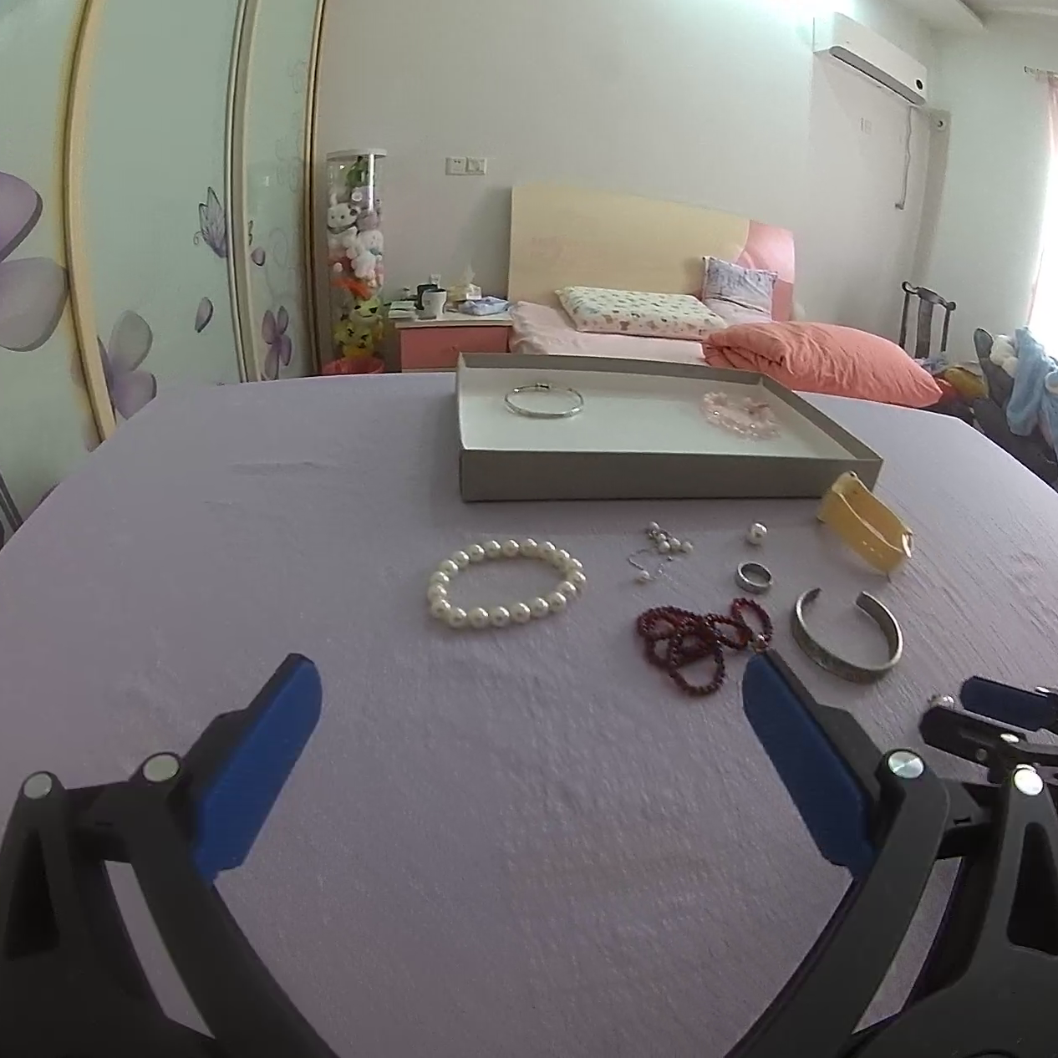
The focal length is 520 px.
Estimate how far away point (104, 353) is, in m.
0.646
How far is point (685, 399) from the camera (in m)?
0.493
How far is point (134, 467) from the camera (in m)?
0.330
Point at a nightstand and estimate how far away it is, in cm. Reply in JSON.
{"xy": [431, 343], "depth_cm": 196.2}
